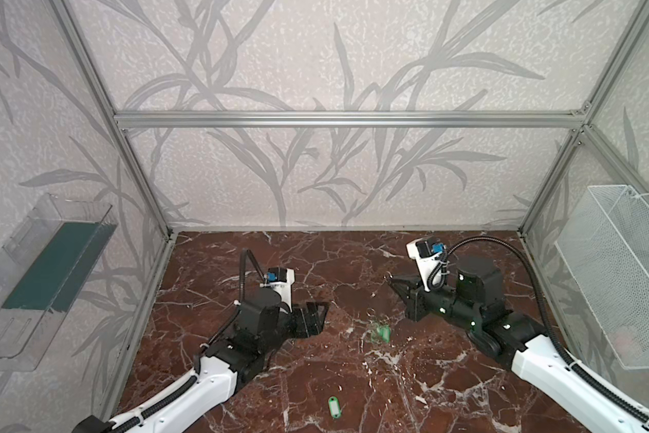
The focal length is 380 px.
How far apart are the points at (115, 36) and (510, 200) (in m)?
1.155
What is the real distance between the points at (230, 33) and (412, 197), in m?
0.675
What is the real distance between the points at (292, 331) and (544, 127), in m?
0.862
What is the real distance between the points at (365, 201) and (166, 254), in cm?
65.8
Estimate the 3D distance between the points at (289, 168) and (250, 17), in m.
0.390
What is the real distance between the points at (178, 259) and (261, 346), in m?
0.630
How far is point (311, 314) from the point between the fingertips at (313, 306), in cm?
9.6
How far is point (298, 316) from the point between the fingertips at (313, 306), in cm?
10.6
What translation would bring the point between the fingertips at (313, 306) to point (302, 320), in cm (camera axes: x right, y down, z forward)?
-1.5, 1.6, -10.6
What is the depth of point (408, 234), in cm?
124.4
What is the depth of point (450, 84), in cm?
93.0
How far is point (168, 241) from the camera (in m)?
1.250
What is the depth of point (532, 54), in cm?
87.9
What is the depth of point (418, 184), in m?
1.165
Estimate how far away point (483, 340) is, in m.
0.571
